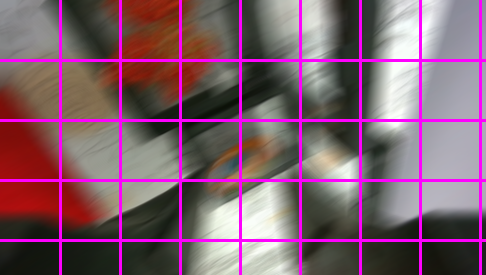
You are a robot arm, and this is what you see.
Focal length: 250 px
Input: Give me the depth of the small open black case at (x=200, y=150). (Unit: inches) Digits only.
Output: 6.0
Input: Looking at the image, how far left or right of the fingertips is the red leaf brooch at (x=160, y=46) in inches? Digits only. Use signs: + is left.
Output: +1.3
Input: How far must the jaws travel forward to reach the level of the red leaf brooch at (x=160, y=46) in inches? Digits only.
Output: 0.4
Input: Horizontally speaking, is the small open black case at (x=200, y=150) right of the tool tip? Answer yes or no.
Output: no
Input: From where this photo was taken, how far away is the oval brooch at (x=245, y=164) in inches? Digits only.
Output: 6.0
